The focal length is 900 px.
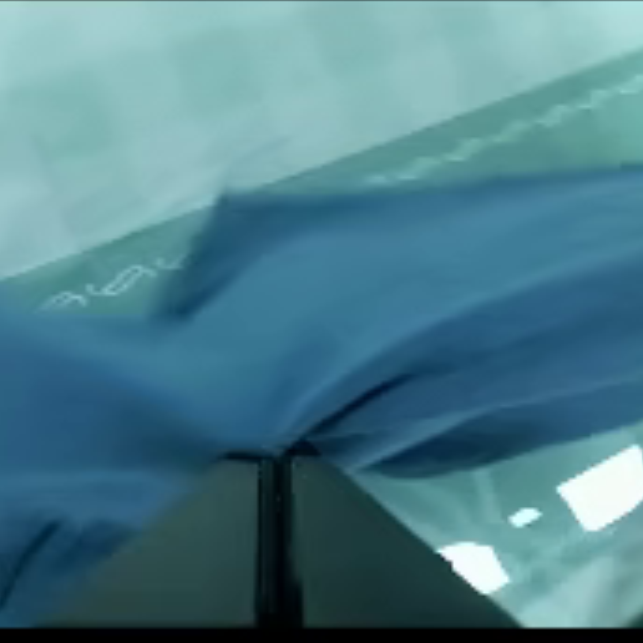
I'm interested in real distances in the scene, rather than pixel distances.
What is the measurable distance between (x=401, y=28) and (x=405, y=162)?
2.79 inches

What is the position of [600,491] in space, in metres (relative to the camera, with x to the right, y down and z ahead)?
(0.163, 0.100, 0.530)

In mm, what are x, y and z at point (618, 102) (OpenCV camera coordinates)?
(174, -128, 532)

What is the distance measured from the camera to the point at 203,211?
1.344 ft

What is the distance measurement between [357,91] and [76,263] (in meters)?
0.168

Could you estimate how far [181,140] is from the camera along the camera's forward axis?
1.335 ft

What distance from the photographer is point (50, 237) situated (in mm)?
376

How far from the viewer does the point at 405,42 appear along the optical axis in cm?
46.7

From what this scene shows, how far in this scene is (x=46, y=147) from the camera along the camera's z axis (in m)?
0.379

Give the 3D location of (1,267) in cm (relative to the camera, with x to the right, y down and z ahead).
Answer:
(-13.2, -2.2, 36.6)

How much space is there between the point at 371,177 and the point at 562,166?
0.414ft

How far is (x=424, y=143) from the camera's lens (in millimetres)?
468

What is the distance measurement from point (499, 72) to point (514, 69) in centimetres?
1.1

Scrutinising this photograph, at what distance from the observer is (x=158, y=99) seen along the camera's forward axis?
0.404m

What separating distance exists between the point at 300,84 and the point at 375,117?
43 millimetres

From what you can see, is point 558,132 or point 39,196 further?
point 558,132

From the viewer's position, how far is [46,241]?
0.376 metres

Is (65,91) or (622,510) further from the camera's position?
(622,510)

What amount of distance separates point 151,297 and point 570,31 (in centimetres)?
29.4

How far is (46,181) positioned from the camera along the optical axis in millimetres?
378
